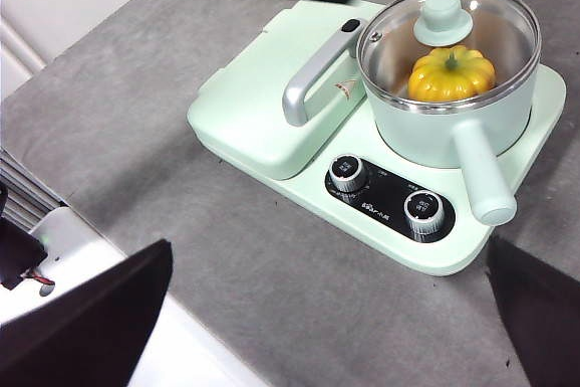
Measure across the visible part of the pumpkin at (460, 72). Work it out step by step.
True size ≈ 7.8 cm
Edge pixels: (409, 77), (494, 69)
Size in the image = sqrt((494 - 409)^2 + (77 - 69)^2) = 85 px
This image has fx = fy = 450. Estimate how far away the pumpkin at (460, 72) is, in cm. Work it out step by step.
Distance = focal length * true size / size in the image = 450 * 7.8 / 85 = 41.3 cm
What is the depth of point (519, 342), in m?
0.105
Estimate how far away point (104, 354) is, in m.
0.093
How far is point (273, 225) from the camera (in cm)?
50.1
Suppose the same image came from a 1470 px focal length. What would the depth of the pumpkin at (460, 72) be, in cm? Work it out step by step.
Distance = focal length * true size / size in the image = 1470 * 7.8 / 85 = 134.9 cm
